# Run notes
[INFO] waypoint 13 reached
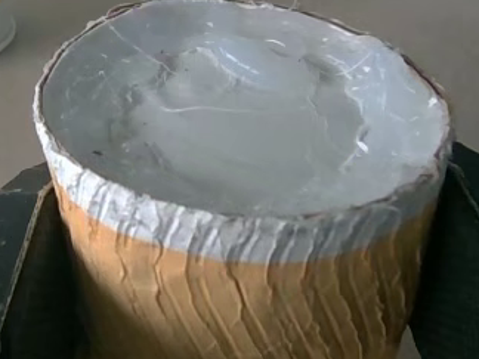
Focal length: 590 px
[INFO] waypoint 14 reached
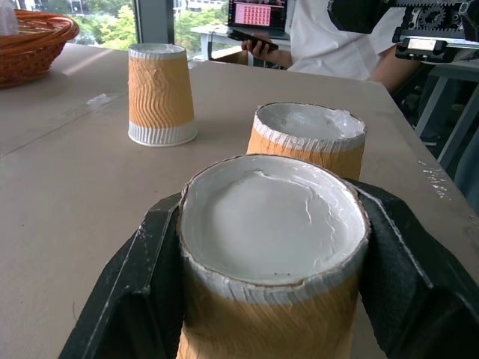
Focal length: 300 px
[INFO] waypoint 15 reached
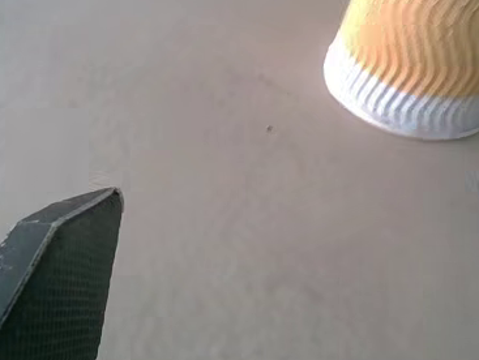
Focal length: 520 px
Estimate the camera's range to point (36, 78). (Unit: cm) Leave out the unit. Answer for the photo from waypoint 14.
43.5

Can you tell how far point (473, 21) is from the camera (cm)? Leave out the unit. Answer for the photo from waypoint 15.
16.0

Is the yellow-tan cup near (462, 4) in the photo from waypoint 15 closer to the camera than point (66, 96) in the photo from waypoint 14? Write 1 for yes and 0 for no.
1

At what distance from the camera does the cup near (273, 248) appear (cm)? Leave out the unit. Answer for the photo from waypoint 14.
7.3

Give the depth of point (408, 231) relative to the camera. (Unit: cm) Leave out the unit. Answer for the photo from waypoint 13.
7.1

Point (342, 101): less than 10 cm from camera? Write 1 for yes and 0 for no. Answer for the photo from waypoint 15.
0

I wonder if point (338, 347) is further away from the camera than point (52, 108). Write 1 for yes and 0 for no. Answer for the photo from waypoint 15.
0

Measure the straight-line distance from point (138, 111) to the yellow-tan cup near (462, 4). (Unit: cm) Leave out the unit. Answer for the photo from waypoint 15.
11.5

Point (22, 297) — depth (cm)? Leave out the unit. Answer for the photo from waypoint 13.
6.5

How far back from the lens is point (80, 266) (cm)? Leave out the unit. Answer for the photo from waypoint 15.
8.0

